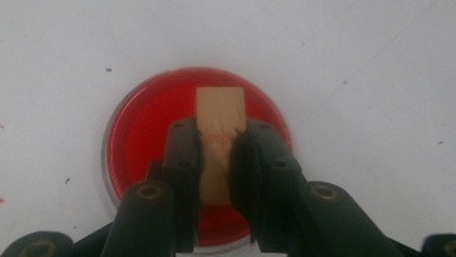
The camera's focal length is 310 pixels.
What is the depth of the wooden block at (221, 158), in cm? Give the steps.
Physical size ≈ 3.6 cm
Edge pixels: (221, 87), (221, 203)
Size in the image = 203 - 87 = 116 px
Distance = focal length · physical size / size in the image = 310 · 3.6 / 116 = 9.6 cm
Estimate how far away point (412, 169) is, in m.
0.144
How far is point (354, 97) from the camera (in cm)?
15.5
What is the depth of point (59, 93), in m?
0.146
